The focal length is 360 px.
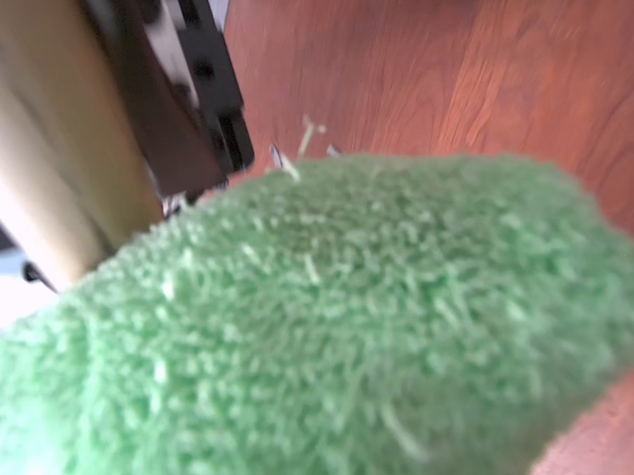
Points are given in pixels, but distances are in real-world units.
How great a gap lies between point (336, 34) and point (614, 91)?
25.7 centimetres

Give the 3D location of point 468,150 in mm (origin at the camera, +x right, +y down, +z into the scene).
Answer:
(99, -53, 236)

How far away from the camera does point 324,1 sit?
38.6 centimetres

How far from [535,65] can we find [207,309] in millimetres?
234

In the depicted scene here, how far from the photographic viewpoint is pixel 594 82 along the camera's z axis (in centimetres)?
18.4

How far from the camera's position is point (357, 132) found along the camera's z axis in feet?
1.06

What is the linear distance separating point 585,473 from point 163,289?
215 mm

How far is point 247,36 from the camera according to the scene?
0.54m

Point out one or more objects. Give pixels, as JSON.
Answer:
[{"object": "green fluffy rag", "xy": [317, 360]}]

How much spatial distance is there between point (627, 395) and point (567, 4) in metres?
0.19

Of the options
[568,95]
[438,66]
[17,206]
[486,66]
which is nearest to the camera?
[17,206]

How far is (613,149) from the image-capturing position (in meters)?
0.17

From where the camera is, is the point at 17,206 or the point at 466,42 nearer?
the point at 17,206

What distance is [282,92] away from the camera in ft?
1.45

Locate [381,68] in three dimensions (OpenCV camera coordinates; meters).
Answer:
(0.055, -0.134, 0.308)

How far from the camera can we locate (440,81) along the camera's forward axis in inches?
10.18

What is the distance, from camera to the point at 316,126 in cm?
37.4

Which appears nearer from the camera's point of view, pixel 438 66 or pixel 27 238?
pixel 27 238
